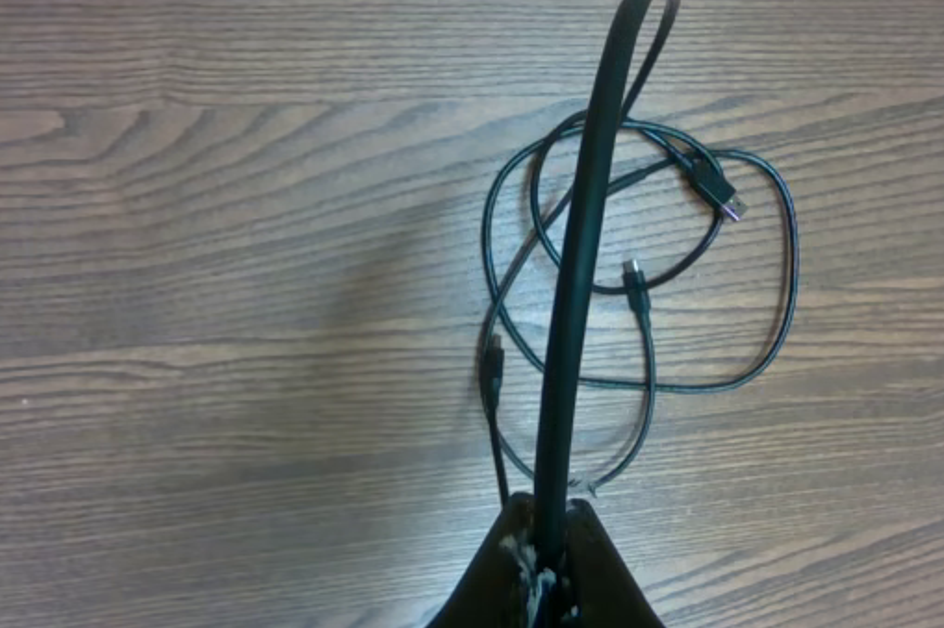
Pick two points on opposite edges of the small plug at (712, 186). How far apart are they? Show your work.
True size ≈ 4.1 cm
Edges: (693, 167), (740, 214)
Size in pixels = √((740 - 693)² + (214 - 167)²) = 66 px
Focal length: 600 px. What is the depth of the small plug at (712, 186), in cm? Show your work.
Depth = focal length × true size / size in pixels = 600 × 4.1 / 66 = 37.3 cm
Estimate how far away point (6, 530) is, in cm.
30.8
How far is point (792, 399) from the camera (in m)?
0.380
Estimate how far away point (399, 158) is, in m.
0.331
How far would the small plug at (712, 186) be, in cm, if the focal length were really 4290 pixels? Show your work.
Depth = focal length × true size / size in pixels = 4290 × 4.1 / 66 = 266.5 cm
